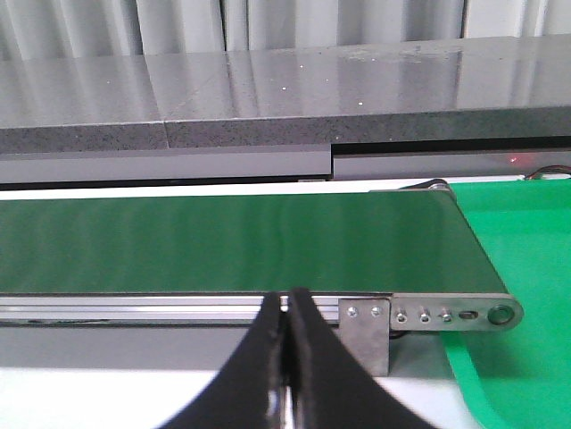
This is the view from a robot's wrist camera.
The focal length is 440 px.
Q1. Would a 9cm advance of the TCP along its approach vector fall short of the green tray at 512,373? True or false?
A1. true

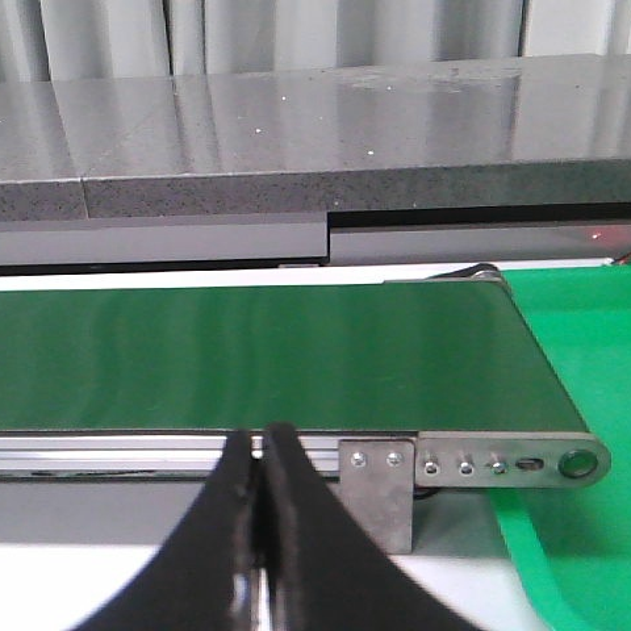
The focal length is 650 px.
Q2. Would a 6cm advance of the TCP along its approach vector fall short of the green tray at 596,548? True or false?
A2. true

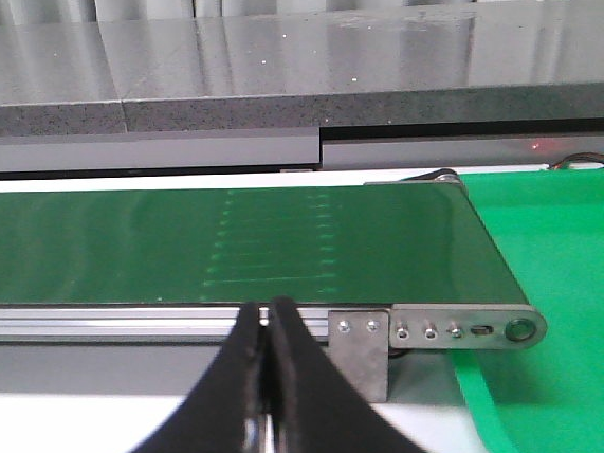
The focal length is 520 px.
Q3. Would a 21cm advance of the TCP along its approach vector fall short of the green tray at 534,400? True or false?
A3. false

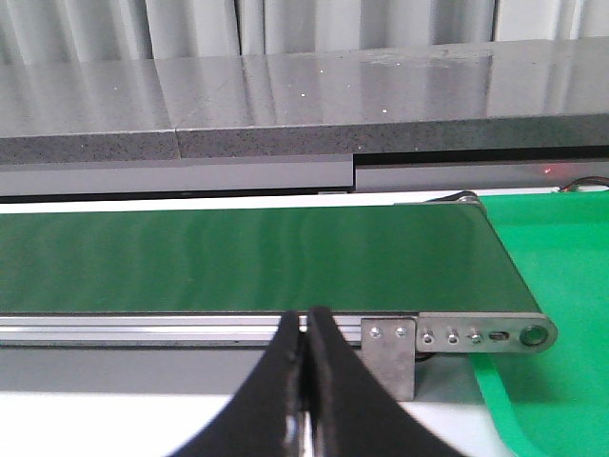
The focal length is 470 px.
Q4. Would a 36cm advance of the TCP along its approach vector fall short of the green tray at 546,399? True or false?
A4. false

